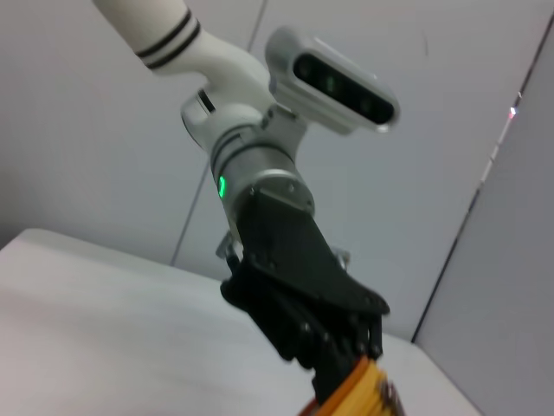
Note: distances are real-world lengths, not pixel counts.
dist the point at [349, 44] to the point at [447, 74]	6.3 inches
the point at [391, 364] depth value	29.9 inches
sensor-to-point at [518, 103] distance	32.4 inches
